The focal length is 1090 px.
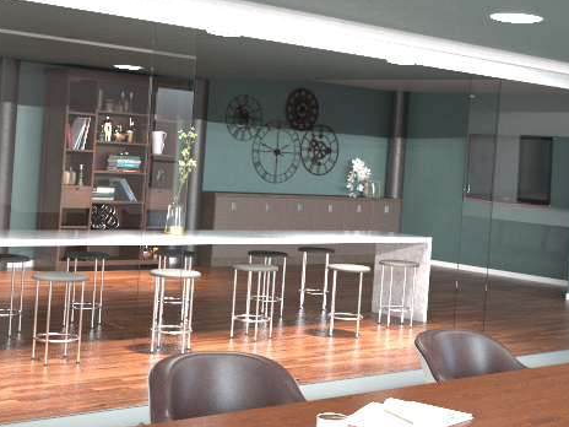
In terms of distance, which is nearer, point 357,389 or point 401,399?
point 401,399

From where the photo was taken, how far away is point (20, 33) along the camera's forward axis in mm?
4673

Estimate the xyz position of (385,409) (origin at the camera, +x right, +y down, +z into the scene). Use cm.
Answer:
(24, 46, 255)

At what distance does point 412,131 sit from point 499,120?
754cm

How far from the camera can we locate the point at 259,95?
12921 millimetres

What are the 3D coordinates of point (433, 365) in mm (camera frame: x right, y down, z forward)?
(468, 475, 3402)

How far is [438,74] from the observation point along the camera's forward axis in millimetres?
8668

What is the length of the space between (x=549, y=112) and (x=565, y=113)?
0.18m

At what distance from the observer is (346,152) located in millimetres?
13894

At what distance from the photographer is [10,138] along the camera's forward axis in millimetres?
4690

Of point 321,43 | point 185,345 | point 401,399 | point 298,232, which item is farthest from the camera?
point 298,232

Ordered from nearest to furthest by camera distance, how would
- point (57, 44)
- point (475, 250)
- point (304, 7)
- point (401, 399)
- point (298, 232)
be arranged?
point (401, 399)
point (57, 44)
point (304, 7)
point (475, 250)
point (298, 232)

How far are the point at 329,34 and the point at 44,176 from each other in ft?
5.75

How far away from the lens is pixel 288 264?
12908 mm

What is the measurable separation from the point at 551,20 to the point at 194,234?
344 cm

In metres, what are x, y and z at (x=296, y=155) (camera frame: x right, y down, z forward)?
(0.15, -0.71, 13.36)

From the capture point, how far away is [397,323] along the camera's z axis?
8805 millimetres

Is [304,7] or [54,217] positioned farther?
[304,7]

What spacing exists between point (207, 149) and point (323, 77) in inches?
109

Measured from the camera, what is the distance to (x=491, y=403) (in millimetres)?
2802

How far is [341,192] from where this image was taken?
13900 millimetres

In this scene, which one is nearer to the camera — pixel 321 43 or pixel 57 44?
pixel 57 44

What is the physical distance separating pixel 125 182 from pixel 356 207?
8.62m
